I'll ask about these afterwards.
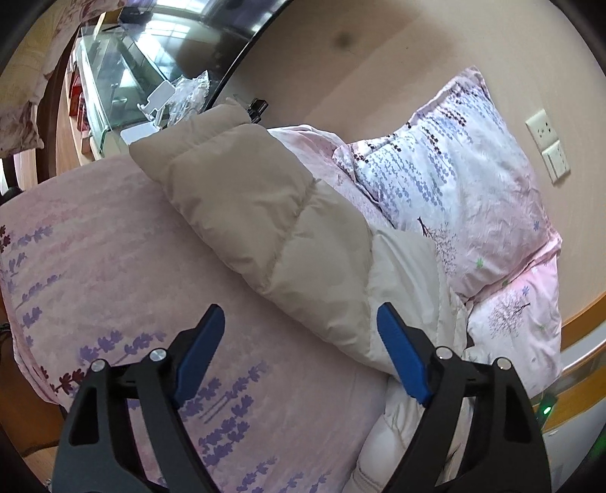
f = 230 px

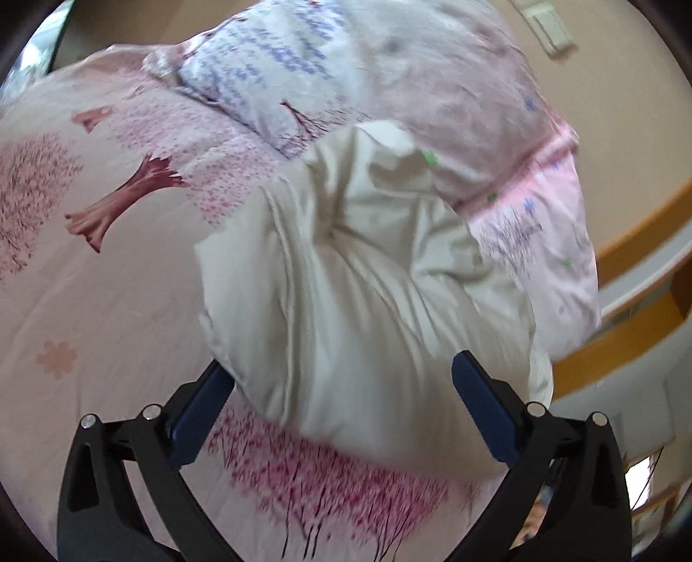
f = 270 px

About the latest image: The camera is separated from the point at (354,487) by 0.149 m.
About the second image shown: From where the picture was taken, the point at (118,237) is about 0.115 m away.
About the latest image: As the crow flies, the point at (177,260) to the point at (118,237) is 0.043 m.
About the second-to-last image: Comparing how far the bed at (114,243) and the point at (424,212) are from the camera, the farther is the point at (424,212).
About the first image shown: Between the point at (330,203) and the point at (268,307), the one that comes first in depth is the point at (268,307).
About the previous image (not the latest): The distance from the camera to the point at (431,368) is 0.064 m.
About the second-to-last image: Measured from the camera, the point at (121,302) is 0.107 m away.
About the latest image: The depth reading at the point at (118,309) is 0.102 m.
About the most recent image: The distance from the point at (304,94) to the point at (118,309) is 0.250 m.
